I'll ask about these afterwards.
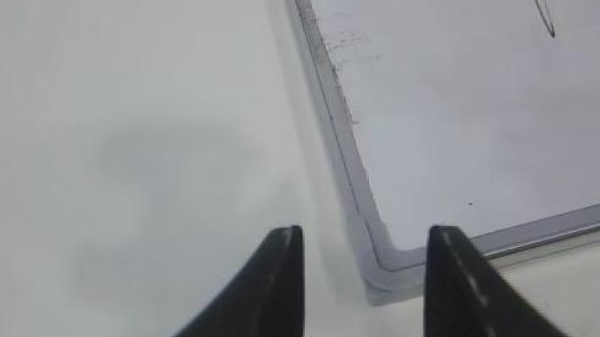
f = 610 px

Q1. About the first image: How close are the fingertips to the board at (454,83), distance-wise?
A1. approx. 11.2 inches

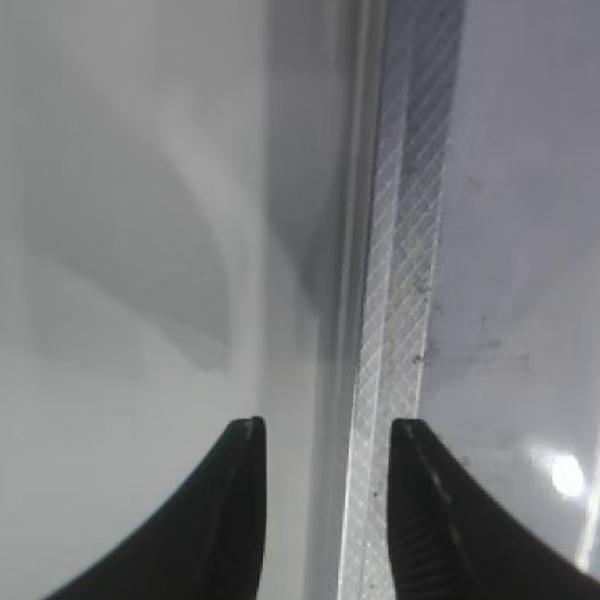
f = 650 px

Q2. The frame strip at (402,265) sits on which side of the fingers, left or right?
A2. right

